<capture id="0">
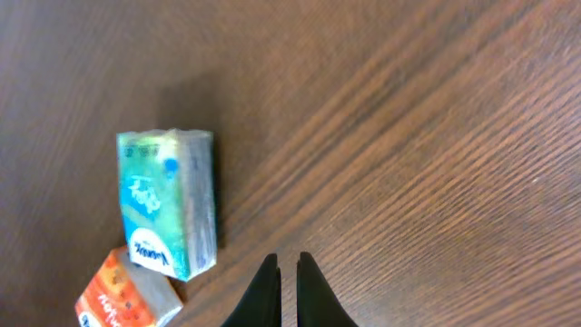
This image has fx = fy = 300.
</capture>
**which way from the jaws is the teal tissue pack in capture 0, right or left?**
left

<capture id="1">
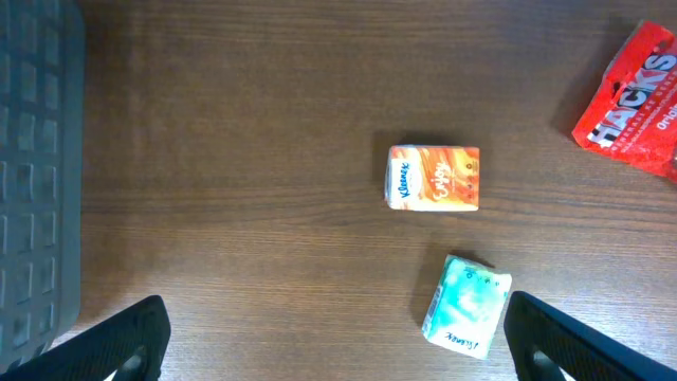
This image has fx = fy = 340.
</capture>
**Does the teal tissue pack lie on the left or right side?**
right

